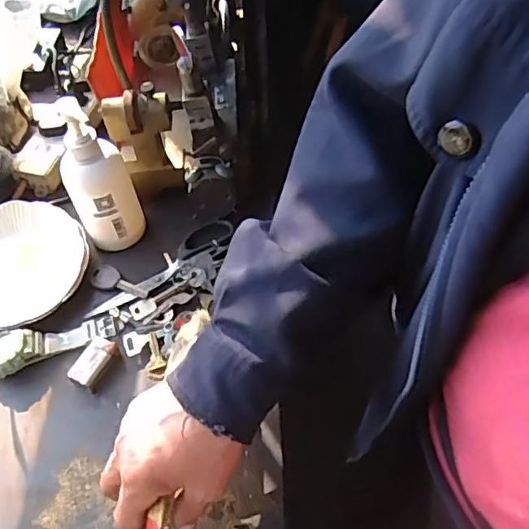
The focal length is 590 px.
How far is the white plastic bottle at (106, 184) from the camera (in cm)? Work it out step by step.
Edge pixels: (61, 98), (130, 247)
Actual size ≈ 15.9 cm
Size in the image = √((130 - 61)² + (247 - 98)²) = 164 px
Depth = focal length × actual size / size in the image = 590 × 15.9 / 164 = 57.2 cm
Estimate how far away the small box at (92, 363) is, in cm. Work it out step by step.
Edge pixels: (109, 340), (77, 384)
Actual size ≈ 4.9 cm
Size in the image = √((109 - 77)² + (384 - 340)²) = 54 px
Depth = focal length × actual size / size in the image = 590 × 4.9 / 54 = 53.5 cm
